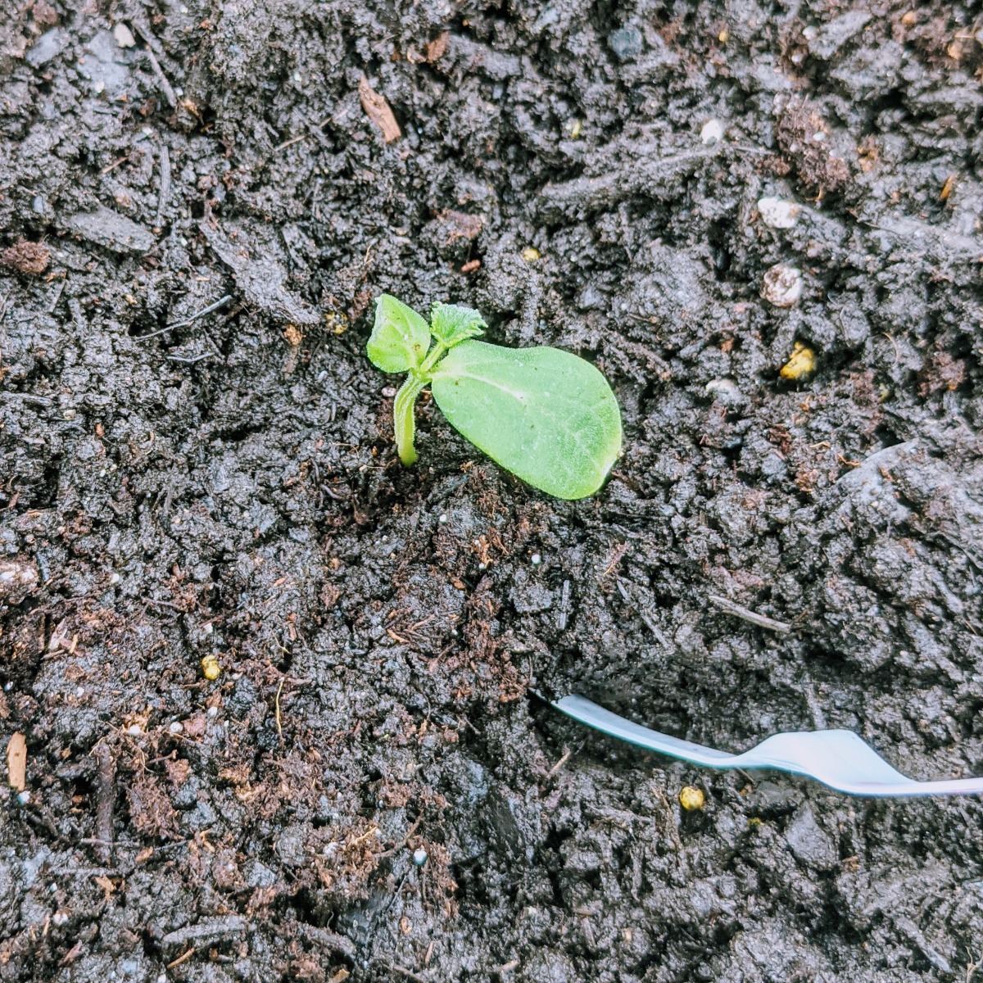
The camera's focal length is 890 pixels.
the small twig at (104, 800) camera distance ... 0.144 meters
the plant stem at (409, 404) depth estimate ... 0.158 meters
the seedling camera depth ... 0.153 meters
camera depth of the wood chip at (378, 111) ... 0.170 meters
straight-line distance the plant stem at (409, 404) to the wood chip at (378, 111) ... 0.059 meters
